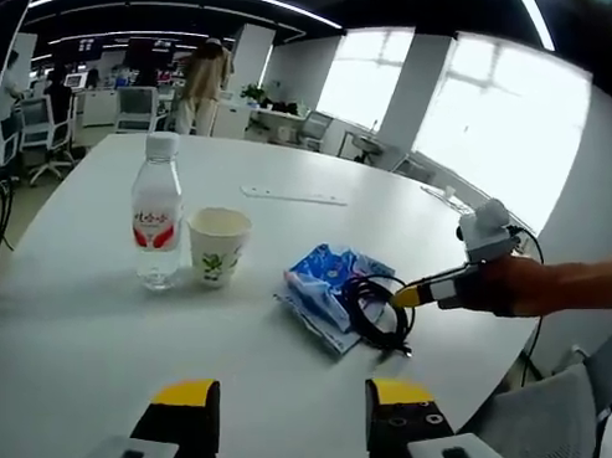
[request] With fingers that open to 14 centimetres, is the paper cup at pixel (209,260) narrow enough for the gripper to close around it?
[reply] Yes.
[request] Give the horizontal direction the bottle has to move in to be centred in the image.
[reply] right
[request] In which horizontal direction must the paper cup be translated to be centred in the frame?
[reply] right
